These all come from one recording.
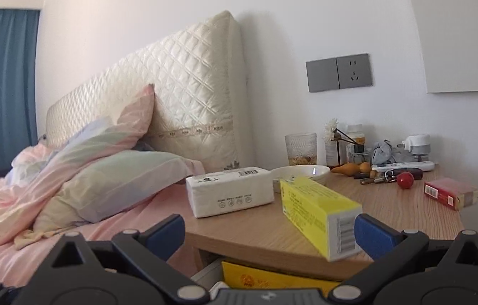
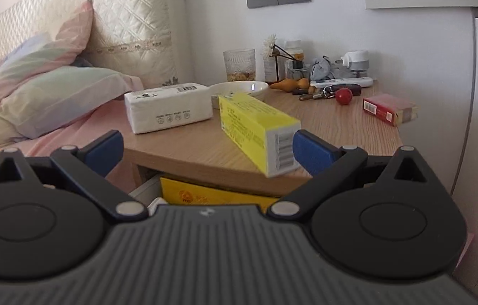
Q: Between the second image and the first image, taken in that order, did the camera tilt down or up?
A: up
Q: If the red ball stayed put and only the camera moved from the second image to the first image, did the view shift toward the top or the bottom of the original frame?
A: the top
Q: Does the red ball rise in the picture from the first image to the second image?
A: yes
